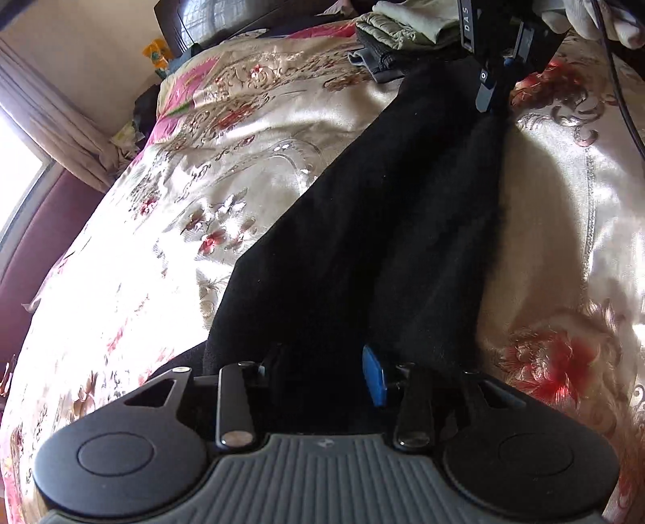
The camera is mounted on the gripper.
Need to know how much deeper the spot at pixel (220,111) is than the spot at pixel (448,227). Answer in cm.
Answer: 42.4 cm
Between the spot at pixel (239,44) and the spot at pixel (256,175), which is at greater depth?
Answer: the spot at pixel (239,44)
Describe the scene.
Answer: A black garment is stretched out across a bed with a shiny, flowery cover, with gripper devices at both ends of it. Folded clothes lie near the top of the picture, and a bright window with a curtain is on the left.
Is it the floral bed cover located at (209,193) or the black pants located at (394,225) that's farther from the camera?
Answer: the floral bed cover
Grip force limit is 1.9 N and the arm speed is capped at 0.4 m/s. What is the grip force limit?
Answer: The grip force limit is 1.9 N.
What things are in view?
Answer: Bed, bedspread, black garment, folded clothes, curtain, window, grippers, orange packet.
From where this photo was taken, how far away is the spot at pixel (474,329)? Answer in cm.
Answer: 13.2 cm
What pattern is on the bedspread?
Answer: It has a floral pattern with red flowers and swirling details on a shiny cream background.
